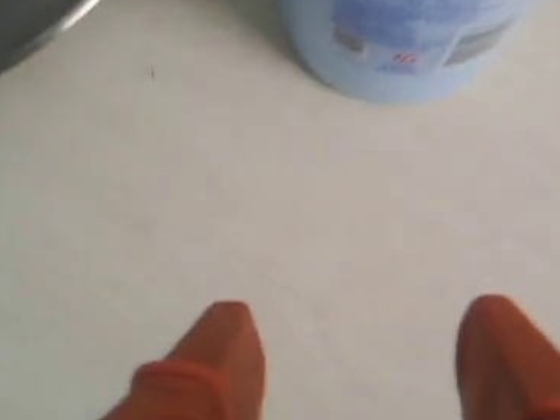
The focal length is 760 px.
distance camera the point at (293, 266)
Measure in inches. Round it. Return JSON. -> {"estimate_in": 10}
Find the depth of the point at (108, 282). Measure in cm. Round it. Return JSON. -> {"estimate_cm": 26}
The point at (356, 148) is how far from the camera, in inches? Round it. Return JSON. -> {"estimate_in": 11}
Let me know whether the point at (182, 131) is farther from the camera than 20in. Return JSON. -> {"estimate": false}
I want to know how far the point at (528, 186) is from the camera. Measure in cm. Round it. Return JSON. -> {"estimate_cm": 27}
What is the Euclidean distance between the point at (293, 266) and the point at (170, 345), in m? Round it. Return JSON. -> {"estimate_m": 0.05}
